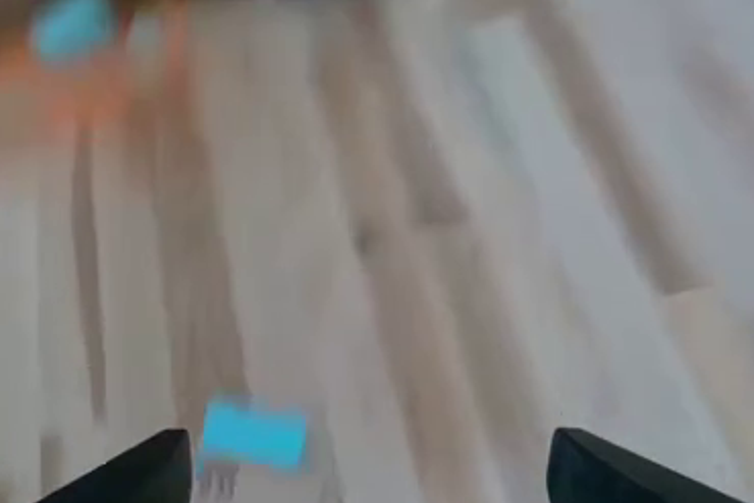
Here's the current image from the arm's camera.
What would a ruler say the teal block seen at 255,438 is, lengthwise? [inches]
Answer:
about 2.4 inches
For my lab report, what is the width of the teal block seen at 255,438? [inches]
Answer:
about 1.3 inches
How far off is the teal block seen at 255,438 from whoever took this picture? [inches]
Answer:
about 15.4 inches
